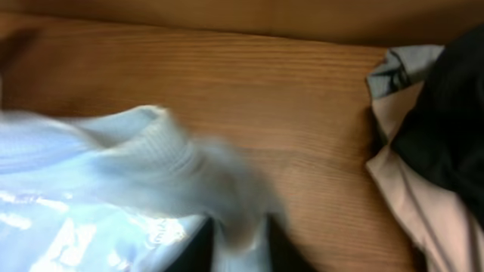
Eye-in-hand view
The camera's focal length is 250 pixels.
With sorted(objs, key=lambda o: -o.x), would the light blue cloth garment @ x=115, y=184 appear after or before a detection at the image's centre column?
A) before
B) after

B

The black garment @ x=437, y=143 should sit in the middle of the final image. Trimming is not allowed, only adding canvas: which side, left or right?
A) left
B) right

B

